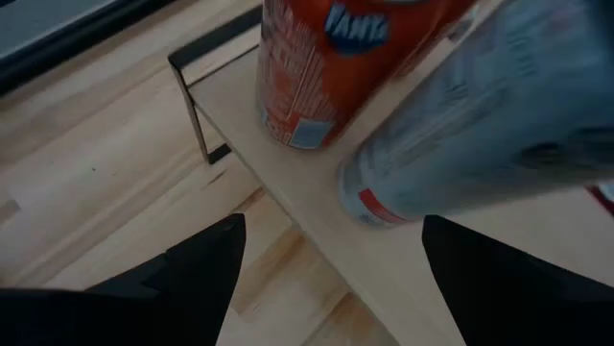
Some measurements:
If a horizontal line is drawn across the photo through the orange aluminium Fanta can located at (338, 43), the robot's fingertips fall below it.
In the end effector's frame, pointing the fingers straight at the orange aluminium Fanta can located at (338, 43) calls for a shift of 0.1 centimeters left and 6.1 centimeters up.
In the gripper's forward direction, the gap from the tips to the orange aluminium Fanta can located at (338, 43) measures 1.3 centimeters.
